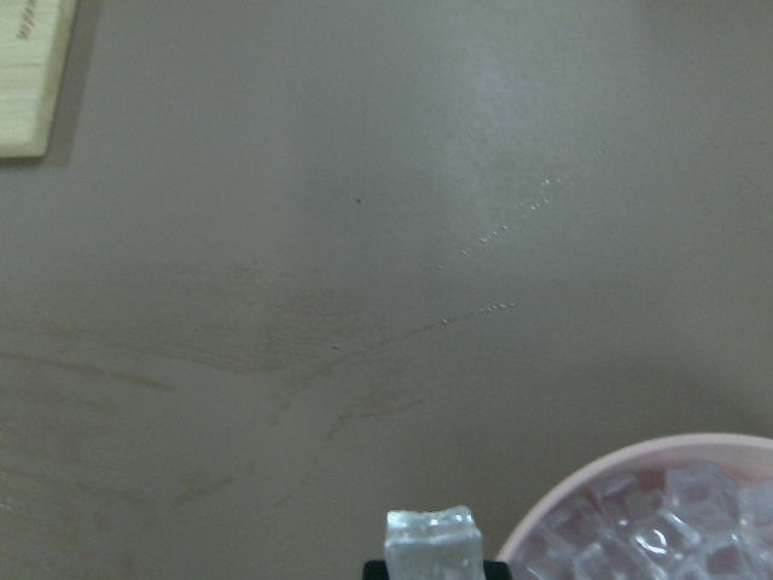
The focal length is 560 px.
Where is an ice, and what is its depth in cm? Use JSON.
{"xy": [433, 544], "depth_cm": 14.8}
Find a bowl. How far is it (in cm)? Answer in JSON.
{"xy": [744, 456], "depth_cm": 22.1}
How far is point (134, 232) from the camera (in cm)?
37.3
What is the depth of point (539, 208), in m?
0.346
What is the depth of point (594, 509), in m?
0.246
